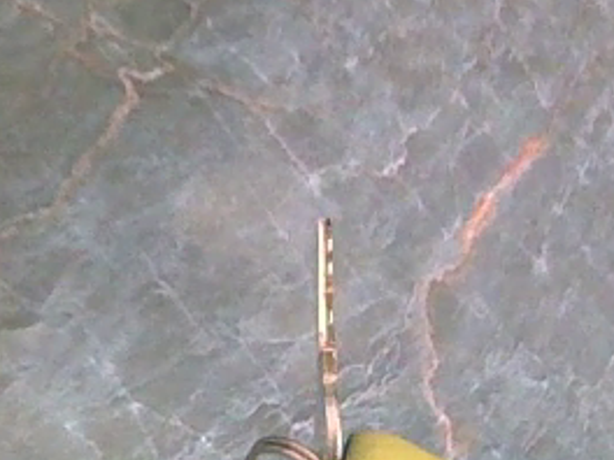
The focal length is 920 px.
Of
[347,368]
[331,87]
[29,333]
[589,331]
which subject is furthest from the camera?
[589,331]

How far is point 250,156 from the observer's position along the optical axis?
0.748 feet

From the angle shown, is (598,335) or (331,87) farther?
(598,335)

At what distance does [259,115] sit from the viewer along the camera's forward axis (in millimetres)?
233

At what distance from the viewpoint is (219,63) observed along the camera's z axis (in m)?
0.231

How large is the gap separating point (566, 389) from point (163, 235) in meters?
0.126

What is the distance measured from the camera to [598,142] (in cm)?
30.1

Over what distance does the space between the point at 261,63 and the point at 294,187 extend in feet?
0.112

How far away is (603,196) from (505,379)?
7.8cm

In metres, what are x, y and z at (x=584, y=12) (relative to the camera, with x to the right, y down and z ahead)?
(0.098, -0.077, 0.316)

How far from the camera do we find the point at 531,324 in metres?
0.262

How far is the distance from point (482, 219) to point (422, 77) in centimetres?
4.5

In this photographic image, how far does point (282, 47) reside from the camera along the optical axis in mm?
243

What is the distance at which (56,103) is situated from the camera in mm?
205

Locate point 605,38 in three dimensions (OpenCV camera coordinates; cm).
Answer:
(10.6, -6.8, 31.9)

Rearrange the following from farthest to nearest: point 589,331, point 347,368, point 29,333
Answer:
1. point 589,331
2. point 347,368
3. point 29,333

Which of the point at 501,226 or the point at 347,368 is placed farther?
the point at 501,226

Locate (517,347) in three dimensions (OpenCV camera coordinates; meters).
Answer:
(0.059, 0.032, 0.258)

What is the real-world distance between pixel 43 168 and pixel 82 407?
0.170 ft

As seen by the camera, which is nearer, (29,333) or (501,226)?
(29,333)

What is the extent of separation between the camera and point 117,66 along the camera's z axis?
216 millimetres

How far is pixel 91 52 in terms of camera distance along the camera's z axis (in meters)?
0.213

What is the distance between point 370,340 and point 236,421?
43 mm
